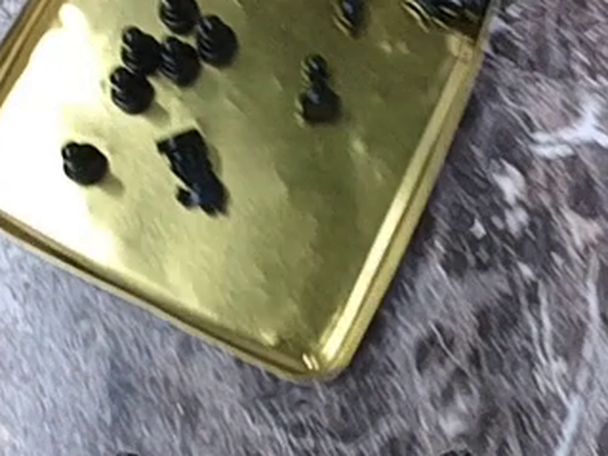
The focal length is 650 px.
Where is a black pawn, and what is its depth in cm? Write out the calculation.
Position in the image: (216, 37)
Edges: (217, 16), (217, 65)
Apparent span = 65 − 16 = 49 px
Real span ≈ 1.9 cm
Depth = focal length × real span ÷ apparent span = 650 × 1.9 ÷ 49 = 25.2 cm
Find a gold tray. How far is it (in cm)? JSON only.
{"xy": [283, 277], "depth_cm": 23.3}
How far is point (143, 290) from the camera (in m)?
0.232
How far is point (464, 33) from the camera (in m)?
0.255
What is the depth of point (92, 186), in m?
0.240
